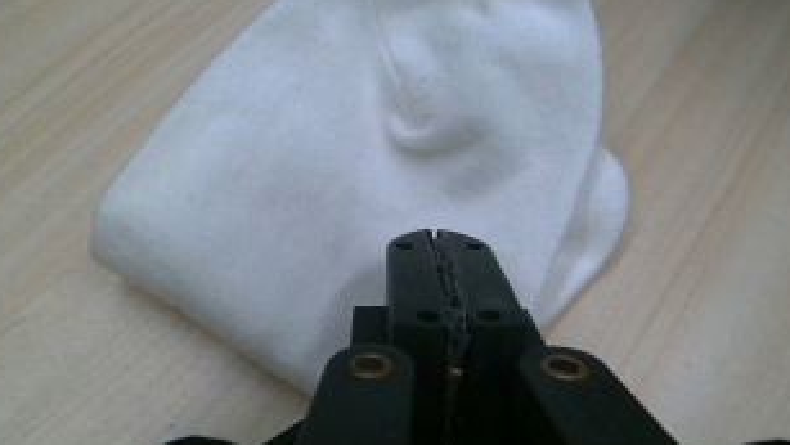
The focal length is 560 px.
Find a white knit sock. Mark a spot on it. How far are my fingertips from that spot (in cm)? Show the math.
Where the fingertips would meet: at (433, 289), depth ≈ 11.4 cm
White knit sock: at (392, 114), depth ≈ 10.2 cm
Ahead = object depth - fingertip depth = 10.2 - 11.4 = -1.2 cm
Right of the fingertips ≈ -0.8 cm
Down from the fingertips ≈ -3.3 cm
Straight-line distance = sqrt(ahead^2 + right^2 + down^2) = sqrt((-1.2)^2 + (-0.8)^2 + (-3.3)^2) = 3.6 cm
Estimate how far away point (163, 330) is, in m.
0.113
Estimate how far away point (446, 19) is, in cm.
10.0
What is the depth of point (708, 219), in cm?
13.2
